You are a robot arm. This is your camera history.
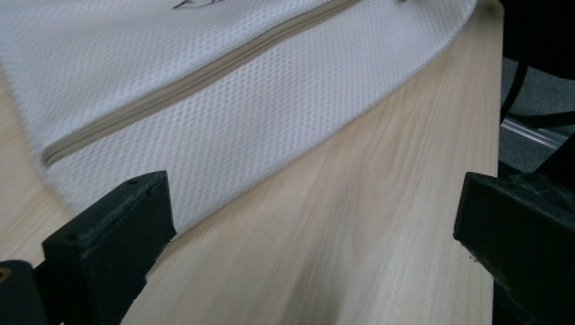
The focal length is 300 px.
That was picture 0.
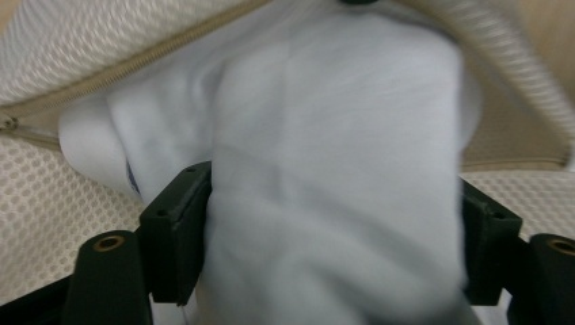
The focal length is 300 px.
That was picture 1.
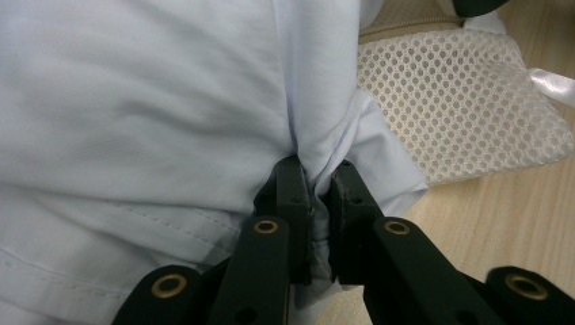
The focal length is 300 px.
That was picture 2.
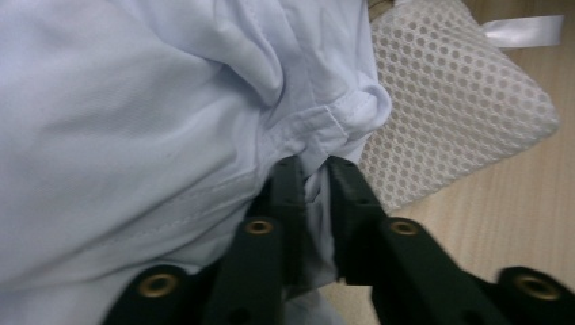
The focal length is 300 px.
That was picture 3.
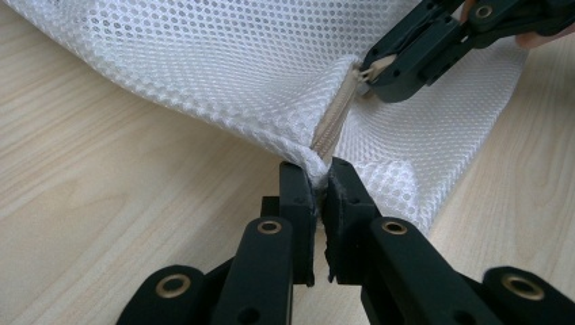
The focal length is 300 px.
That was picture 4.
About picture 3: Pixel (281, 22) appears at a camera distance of 8 cm.
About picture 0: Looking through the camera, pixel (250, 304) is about 13 cm away.
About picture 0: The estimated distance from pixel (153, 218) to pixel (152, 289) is 7 cm.
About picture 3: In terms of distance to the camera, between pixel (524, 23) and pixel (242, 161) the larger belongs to pixel (524, 23).
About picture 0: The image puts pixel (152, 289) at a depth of 13 cm.
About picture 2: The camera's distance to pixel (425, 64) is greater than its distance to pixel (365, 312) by 3 cm.
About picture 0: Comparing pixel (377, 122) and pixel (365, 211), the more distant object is pixel (377, 122).
